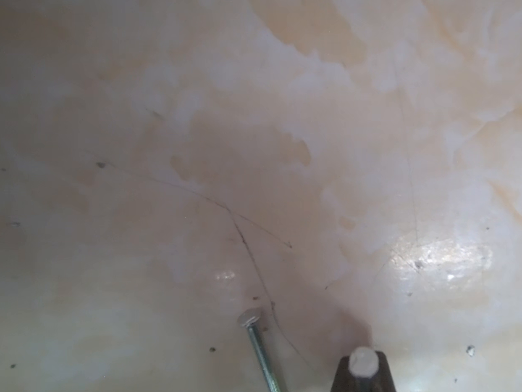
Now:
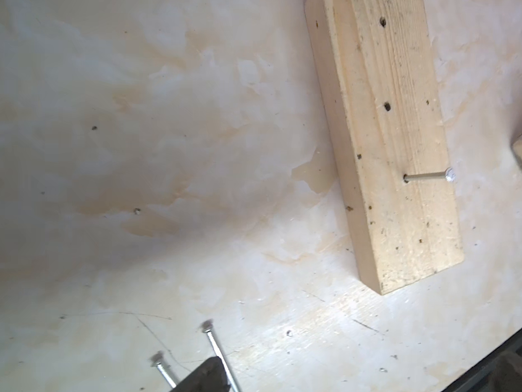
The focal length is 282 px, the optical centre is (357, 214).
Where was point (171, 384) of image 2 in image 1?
[262, 361]
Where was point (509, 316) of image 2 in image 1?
out of view
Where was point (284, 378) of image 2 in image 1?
out of view
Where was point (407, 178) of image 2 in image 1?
out of view
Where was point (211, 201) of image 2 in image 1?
[446, 21]
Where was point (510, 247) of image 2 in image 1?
out of view
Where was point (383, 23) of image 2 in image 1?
out of view
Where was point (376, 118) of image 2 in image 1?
out of view
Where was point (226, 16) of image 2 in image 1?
out of view
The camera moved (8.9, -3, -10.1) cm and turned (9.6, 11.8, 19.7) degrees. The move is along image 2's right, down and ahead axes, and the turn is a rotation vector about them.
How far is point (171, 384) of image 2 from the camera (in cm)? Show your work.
Same point in image 1: (262, 361)
Lens distortion: small, but non-square pixels can throw off triangulation
Depth by eye ≈ 17.8 cm
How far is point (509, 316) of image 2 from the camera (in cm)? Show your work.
Same point in image 1: out of view, so can't triangulate
Depth by eye ≈ 30.0 cm
